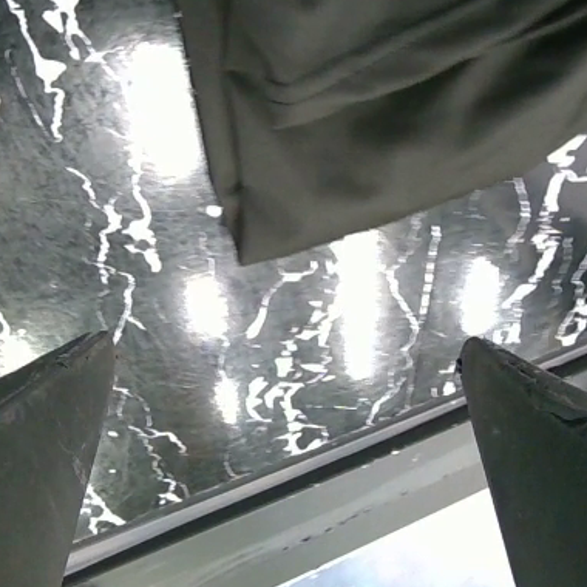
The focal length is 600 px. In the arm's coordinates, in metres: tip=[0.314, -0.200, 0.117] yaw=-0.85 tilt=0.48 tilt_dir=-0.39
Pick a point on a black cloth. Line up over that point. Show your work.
Black cloth: at (399, 48)
Going straight down, the gripper lands at: (173, 158)
Error right in the picture ≈ 0.066 m
Error up in the picture ≈ 0.046 m
Picture right, in the arm's axes = (cos(yaw), sin(yaw)) = (cos(-0.85), sin(-0.85)) = (0.660, -0.751)
Picture up, in the arm's axes = (-sin(yaw), cos(yaw)) = (0.751, 0.660)
Move = error right × picture right + error up × picture up = 0.066 × (0.660, -0.751) + 0.046 × (0.751, 0.660) = (0.078, -0.019) m
Target = tip + move = (0.314, -0.200) + (0.078, -0.019) = (0.392, -0.219) m
Length of the move = √(0.078² + (-0.019)²) = 0.080 m
Lined up already (within 0.02 m)? 0.080 ≥ 0.02, so no
